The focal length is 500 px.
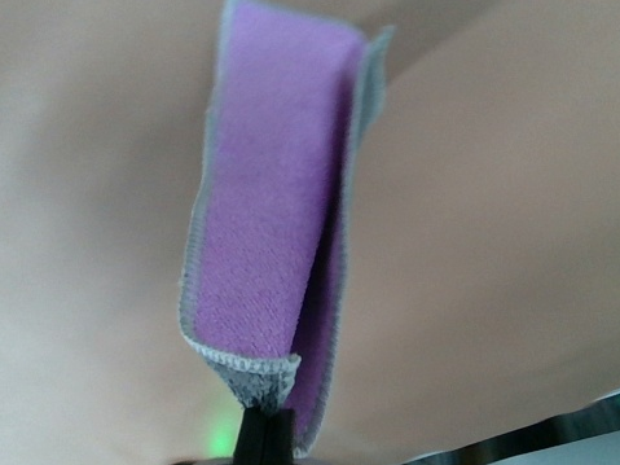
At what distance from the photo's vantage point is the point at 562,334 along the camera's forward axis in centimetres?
61.7

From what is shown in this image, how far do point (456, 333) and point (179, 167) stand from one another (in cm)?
39.0

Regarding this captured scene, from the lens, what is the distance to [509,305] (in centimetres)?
58.6

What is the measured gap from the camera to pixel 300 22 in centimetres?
33.8

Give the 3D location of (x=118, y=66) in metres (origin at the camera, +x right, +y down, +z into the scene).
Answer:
(-0.162, -0.139, 0.423)

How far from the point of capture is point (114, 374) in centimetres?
70.7

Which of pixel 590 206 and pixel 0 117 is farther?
pixel 590 206

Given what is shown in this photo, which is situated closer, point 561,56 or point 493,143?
point 561,56

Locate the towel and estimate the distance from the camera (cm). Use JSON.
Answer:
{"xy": [273, 222], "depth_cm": 18.4}

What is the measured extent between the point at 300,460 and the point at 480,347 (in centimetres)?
55.6

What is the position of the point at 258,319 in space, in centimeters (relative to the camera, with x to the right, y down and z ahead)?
(-1.6, 2.7, 15.6)

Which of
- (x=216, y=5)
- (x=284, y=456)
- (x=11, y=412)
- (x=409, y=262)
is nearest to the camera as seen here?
(x=284, y=456)

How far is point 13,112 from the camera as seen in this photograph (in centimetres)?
45.1

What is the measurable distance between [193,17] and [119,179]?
18.5 cm

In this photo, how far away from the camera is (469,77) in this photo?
16.20 inches

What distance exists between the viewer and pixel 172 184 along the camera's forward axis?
501 millimetres

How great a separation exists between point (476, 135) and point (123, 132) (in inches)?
12.65

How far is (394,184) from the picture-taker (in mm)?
487
